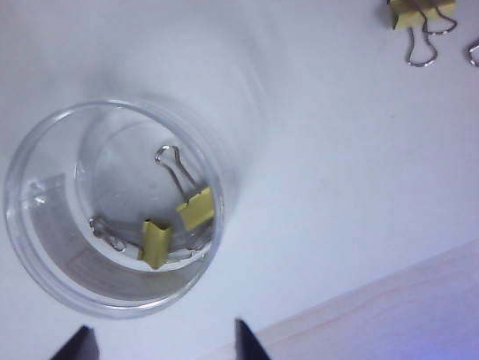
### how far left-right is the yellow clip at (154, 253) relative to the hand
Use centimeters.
2.1 cm to the left, more or less.

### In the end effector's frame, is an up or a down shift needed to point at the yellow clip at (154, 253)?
Move the gripper down.

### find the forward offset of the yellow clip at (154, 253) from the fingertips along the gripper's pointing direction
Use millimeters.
Roughly 116 mm.

